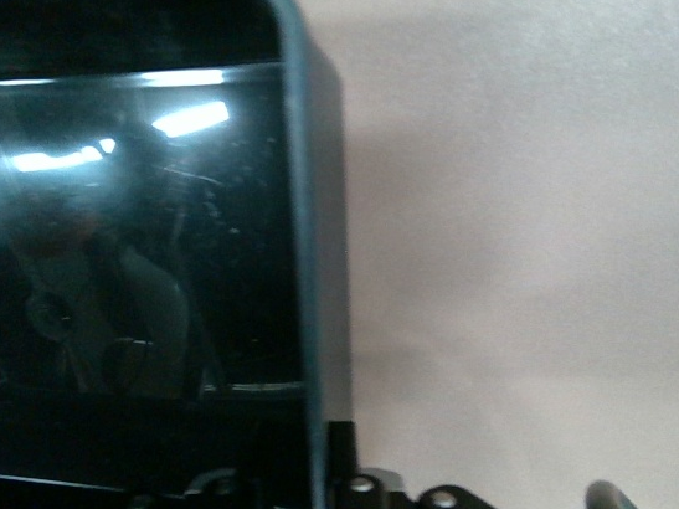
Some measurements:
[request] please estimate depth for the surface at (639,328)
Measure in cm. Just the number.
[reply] 20.0
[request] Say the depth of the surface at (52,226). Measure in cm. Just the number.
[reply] 22.4
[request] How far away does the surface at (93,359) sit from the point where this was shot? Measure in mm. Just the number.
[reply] 246
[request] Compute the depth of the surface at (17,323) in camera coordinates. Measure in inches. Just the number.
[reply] 9.6
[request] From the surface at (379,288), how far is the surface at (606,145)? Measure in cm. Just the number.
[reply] 10.5
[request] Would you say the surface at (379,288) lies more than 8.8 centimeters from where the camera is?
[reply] Yes.
